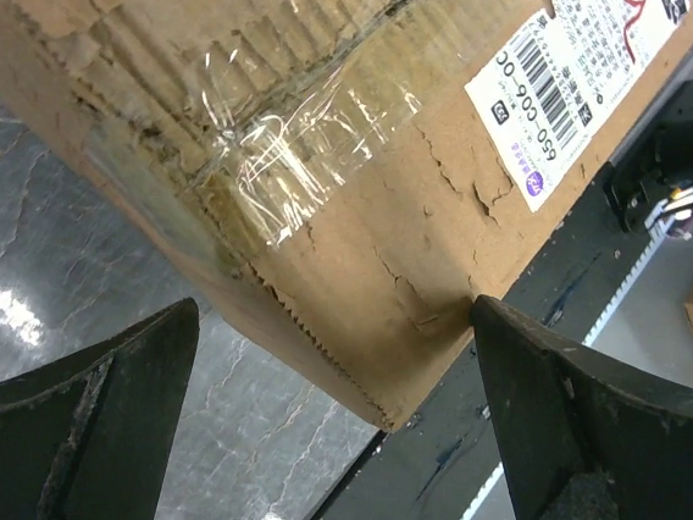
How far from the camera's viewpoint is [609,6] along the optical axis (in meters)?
0.170

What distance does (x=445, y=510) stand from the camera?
1.319ft

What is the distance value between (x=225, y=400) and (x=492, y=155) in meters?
0.234

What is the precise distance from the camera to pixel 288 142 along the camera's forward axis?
0.113m

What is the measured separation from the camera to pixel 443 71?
13.3 cm

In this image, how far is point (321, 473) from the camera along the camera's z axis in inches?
13.52

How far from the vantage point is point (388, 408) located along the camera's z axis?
5.32 inches

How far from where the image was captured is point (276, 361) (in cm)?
32.0

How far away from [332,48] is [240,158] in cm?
3.7

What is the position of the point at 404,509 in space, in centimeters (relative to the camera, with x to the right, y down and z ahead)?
(4.6, 19.7, 38.0)

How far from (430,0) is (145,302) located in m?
0.224

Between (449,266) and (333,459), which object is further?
(333,459)

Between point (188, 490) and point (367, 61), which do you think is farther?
point (188, 490)

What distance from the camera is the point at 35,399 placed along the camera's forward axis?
0.076 meters

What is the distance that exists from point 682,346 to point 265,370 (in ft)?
1.702

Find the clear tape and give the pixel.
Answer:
(310,126)

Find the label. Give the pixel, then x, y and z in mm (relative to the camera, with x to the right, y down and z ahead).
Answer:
[582,54], at (82, -72, 165)

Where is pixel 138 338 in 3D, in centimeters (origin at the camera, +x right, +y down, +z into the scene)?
(-4.7, 1.8, 10.8)

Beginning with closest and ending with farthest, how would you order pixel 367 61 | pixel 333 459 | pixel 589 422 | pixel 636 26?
pixel 589 422
pixel 367 61
pixel 636 26
pixel 333 459
